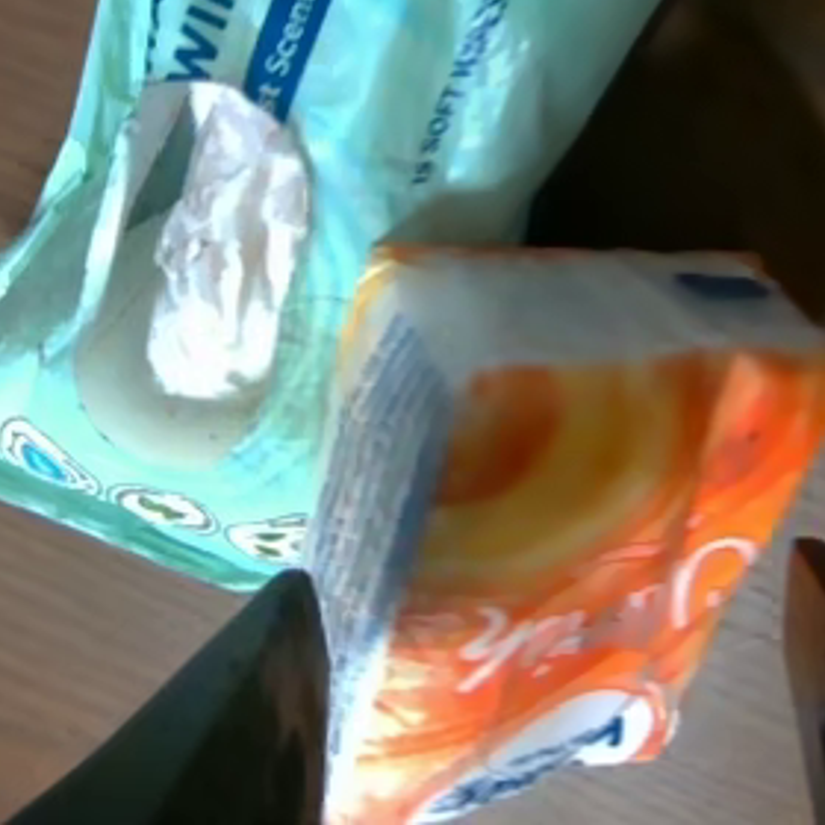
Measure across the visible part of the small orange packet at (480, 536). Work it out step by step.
Physical span ≈ 5.3 cm
Edges: (310, 536), (770, 536)
Apparent span = 770 - 310 = 460 px
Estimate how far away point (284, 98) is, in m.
0.088
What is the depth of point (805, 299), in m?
0.122
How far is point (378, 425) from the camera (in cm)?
9.2
